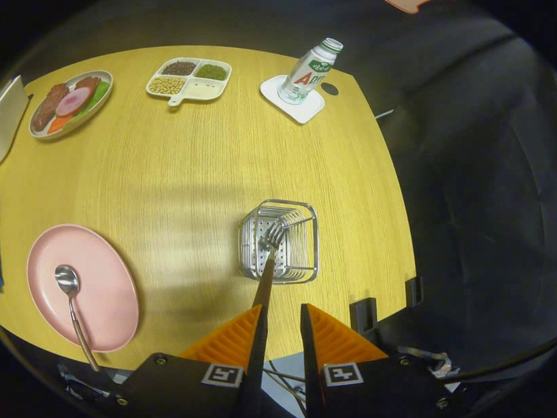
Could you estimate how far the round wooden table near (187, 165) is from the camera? 332 mm
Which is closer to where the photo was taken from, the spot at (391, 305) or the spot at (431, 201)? the spot at (391, 305)
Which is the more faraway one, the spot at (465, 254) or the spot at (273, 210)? the spot at (465, 254)
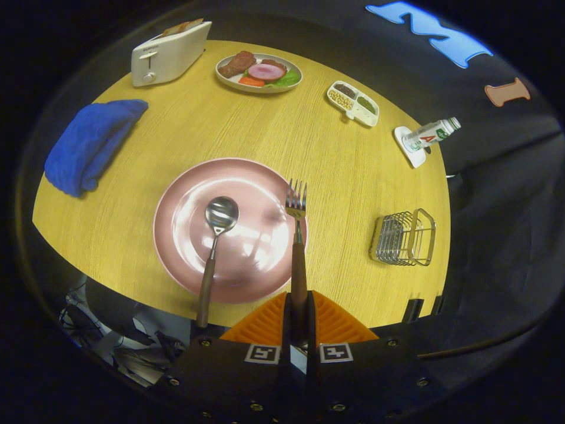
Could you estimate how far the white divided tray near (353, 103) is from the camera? 421 mm
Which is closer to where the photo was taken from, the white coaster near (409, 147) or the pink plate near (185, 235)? the pink plate
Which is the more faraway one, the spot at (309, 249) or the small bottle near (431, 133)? the small bottle near (431, 133)
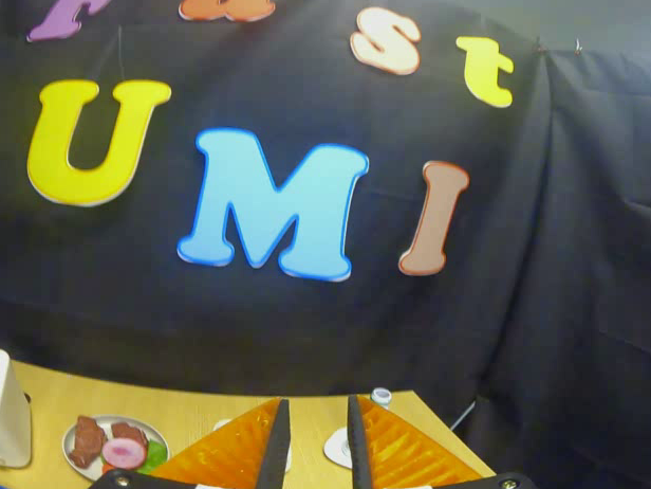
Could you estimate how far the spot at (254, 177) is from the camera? 662 mm
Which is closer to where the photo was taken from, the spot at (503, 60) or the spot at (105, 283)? the spot at (105, 283)
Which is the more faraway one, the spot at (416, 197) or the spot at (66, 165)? the spot at (416, 197)
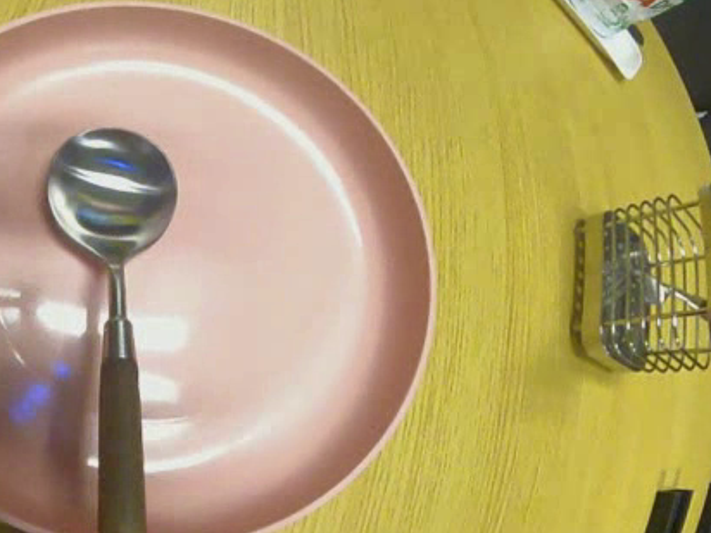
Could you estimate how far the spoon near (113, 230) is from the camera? 168 mm
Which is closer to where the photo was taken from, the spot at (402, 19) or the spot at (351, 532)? the spot at (351, 532)
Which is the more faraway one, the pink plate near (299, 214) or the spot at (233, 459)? the pink plate near (299, 214)
